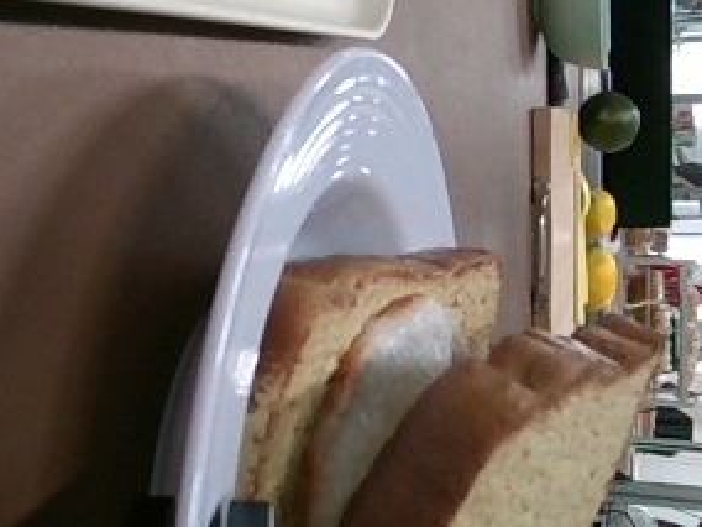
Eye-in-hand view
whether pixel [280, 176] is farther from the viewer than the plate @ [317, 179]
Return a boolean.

false

